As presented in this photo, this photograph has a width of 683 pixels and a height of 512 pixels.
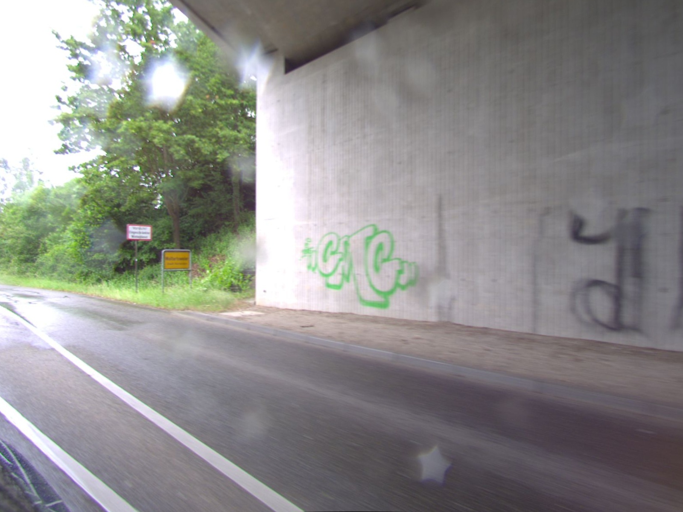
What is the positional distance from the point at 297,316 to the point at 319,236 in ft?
6.96

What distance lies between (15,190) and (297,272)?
4647 cm

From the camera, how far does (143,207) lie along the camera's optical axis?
80.3 feet

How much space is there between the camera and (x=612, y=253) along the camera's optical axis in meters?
6.19

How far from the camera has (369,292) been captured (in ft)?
32.0

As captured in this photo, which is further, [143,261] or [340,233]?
[143,261]

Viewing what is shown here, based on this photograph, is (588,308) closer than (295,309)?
Yes

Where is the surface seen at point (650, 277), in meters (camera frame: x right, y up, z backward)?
(4.37, -0.30, -5.88)

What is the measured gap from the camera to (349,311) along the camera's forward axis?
1021 centimetres

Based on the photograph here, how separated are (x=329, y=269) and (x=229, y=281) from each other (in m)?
6.41

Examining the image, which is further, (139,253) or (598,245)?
(139,253)

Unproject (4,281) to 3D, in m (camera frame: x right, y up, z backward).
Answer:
(-25.77, -1.90, -33.59)

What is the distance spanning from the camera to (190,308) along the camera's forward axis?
12.2 meters

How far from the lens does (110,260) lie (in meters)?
23.1

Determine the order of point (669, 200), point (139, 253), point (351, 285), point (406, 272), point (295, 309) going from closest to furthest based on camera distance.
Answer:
1. point (669, 200)
2. point (406, 272)
3. point (351, 285)
4. point (295, 309)
5. point (139, 253)

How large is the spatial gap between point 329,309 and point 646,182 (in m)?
7.08

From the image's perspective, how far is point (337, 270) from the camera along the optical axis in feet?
34.5

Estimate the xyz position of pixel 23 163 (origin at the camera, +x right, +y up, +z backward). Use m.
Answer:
(-35.29, 9.99, -48.54)

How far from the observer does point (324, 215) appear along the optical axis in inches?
429

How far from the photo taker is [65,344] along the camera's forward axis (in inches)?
315

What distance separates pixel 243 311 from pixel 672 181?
9980mm

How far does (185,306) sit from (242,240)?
869cm

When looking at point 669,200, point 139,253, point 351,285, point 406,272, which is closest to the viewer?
point 669,200
